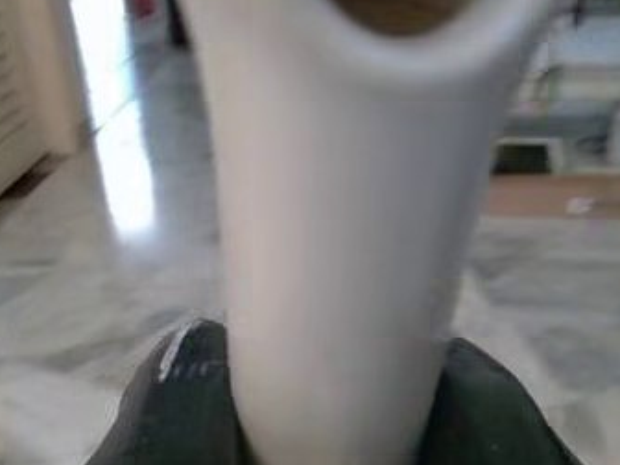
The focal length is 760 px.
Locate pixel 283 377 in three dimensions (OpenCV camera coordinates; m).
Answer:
(-0.002, 0.013, 0.067)

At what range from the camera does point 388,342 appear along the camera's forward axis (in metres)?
0.063

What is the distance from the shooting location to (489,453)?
65 mm

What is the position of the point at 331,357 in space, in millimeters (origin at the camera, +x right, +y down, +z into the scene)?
(2, 11, 64)

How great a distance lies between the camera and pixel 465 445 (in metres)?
0.067

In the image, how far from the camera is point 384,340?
0.063 meters

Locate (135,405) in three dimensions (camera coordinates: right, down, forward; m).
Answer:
(-0.019, 0.019, 0.079)

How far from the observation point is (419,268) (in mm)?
61

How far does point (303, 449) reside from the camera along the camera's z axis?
0.229ft

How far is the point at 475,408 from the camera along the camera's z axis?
7.0 centimetres

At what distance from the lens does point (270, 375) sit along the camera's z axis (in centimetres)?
6.8

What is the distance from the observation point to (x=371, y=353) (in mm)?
63

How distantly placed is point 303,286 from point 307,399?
0.012 metres
